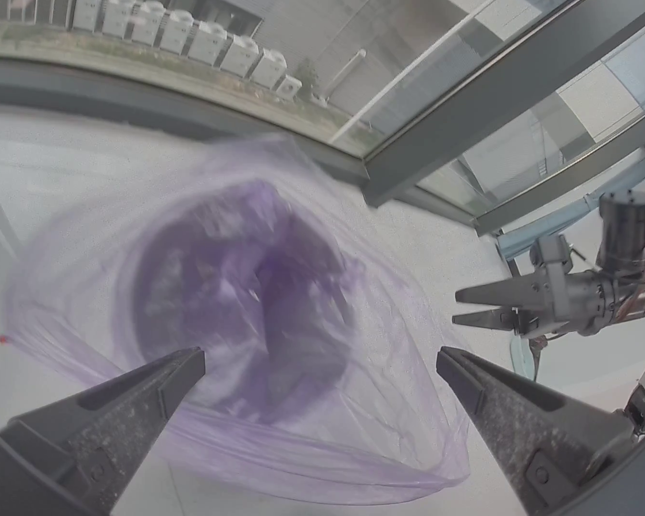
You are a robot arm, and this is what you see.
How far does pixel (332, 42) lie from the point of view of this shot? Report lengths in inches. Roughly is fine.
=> Looks like 16 inches.
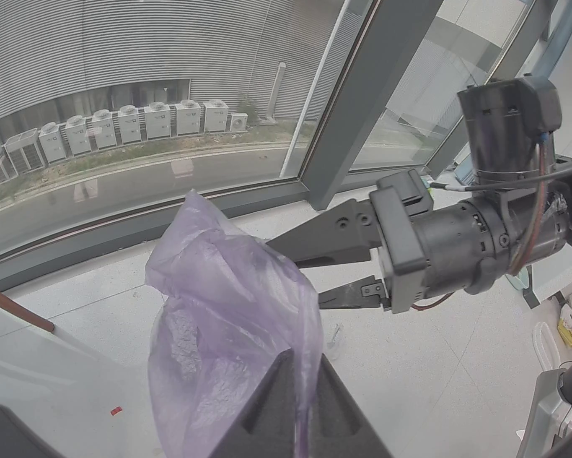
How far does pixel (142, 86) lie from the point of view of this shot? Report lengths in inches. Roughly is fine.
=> Looks like 14 inches.
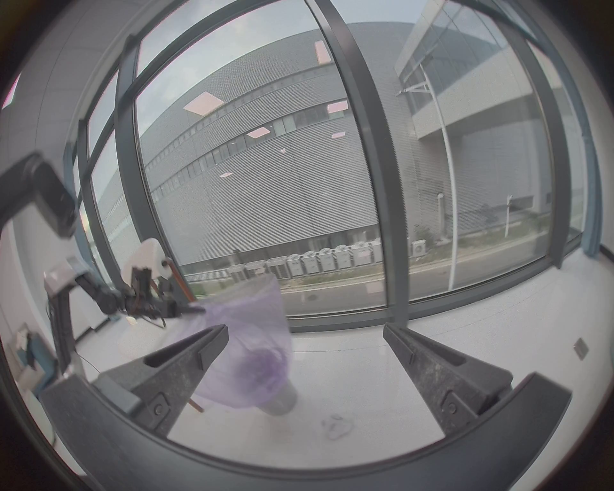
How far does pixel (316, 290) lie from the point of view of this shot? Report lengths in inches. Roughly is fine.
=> Looks like 35 inches.
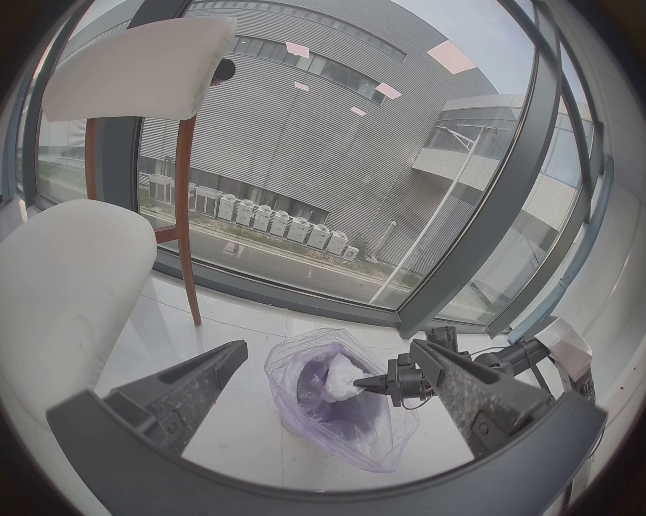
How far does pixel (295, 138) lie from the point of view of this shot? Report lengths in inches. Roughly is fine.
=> Looks like 18 inches.
